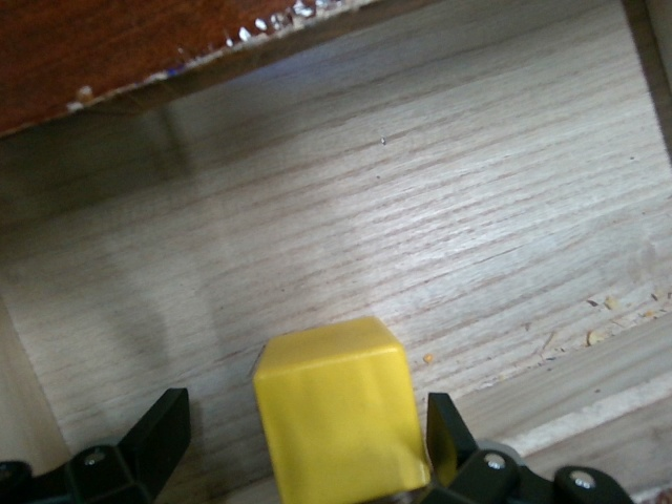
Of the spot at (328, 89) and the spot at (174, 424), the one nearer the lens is the spot at (174, 424).
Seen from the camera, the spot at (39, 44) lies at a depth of 3.2 inches.
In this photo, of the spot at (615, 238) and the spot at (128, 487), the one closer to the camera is the spot at (128, 487).
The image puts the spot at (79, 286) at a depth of 6.6 inches.
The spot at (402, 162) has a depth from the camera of 6.9 inches.
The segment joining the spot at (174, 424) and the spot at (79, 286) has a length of 2.9 inches.
